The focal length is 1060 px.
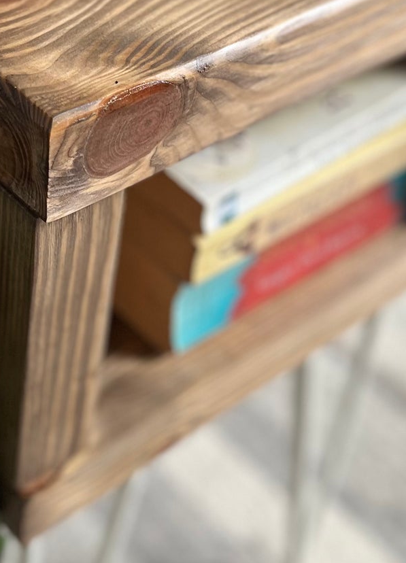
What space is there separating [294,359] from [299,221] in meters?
0.10

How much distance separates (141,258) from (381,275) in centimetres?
20

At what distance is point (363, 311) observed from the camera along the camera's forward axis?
750mm

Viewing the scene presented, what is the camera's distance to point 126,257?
642 mm

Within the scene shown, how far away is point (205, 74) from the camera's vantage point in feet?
1.44

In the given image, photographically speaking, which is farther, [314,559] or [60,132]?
[314,559]

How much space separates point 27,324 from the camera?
478mm

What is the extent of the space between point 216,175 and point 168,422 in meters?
0.15

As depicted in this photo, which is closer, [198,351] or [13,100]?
[13,100]

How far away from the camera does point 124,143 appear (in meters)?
0.42

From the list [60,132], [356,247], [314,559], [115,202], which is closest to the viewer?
[60,132]

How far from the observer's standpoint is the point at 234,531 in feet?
4.17

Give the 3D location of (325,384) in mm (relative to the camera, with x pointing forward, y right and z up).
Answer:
(1431, 159, -132)

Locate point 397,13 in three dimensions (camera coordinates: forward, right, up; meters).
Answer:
(0.53, 0.10, 0.13)

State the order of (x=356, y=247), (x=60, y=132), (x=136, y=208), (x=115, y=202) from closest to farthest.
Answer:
(x=60, y=132) → (x=115, y=202) → (x=136, y=208) → (x=356, y=247)

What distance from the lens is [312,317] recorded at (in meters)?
0.71

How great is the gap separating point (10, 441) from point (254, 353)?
7.5 inches

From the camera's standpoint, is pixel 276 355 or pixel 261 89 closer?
pixel 261 89

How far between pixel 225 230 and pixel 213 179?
3 cm

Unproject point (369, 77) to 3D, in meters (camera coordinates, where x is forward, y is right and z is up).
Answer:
(0.69, 0.11, 0.13)

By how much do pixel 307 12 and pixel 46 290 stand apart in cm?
17

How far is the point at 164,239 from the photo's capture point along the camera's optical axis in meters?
0.61

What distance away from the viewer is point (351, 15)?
1.64 ft
